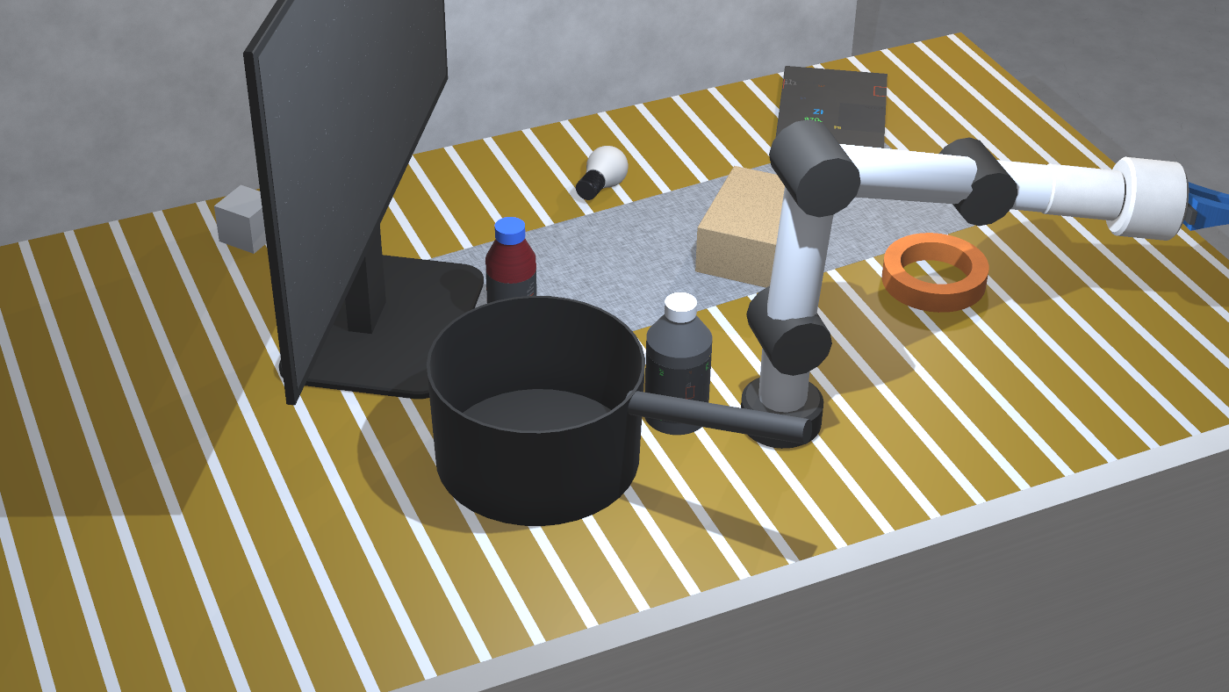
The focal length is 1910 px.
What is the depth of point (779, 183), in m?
2.079
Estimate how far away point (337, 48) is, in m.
1.669
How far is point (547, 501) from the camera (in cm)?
172.0
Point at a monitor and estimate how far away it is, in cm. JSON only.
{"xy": [339, 185], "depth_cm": 172.4}
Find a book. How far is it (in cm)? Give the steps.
Position in the image: (836, 103)
Endpoints: (781, 100), (885, 111)
Size in the image = √((885 - 781)² + (111 - 100)²) = 105 px
Actual size ≈ 12.5 cm
Distance from the camera = focal length · actual size / size in the image = 1910 · 12.5 / 105 = 227.4 cm
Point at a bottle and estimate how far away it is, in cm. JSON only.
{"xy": [679, 358], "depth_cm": 178.1}
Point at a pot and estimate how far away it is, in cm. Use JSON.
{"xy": [549, 389], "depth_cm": 188.5}
